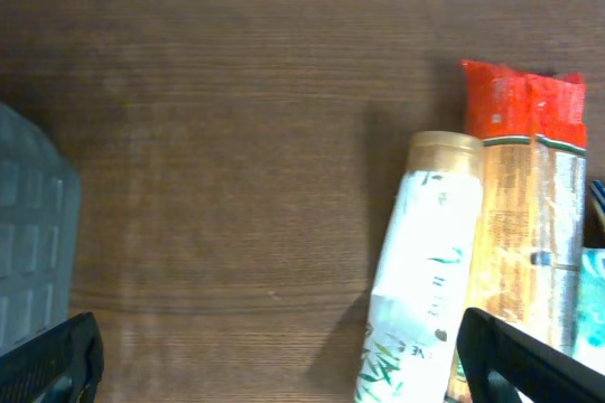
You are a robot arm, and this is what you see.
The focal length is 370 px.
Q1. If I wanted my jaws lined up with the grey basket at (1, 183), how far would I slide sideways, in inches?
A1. 5.5 in to the left

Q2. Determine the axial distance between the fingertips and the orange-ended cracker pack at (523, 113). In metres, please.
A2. about 0.174 m

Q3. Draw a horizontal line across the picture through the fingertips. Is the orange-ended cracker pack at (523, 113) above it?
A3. yes

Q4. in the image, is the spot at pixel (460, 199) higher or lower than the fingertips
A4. higher

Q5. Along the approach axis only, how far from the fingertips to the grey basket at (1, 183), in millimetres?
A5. about 94 mm

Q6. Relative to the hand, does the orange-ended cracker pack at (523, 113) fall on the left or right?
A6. right

